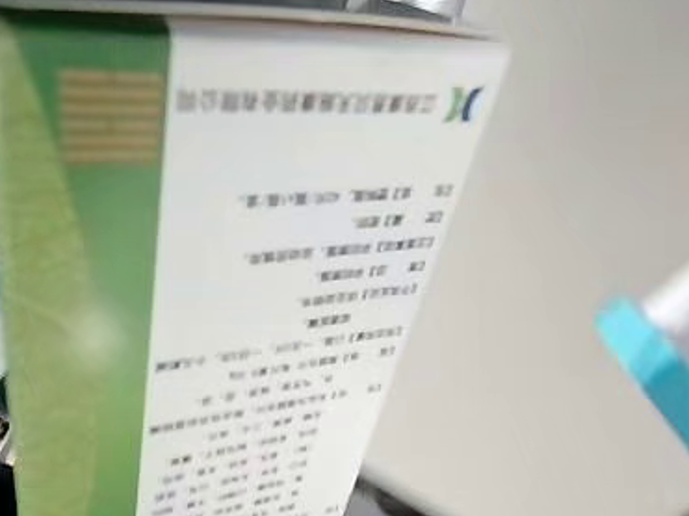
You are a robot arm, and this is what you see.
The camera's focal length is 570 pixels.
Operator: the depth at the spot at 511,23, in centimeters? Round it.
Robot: approximately 54 cm
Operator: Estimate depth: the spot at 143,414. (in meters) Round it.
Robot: approximately 0.06 m
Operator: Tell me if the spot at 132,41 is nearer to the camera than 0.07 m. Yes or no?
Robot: yes
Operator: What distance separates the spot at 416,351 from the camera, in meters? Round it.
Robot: approximately 0.72 m
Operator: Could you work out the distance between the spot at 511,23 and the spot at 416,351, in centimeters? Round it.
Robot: approximately 38 cm
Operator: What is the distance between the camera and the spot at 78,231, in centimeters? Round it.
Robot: approximately 5 cm
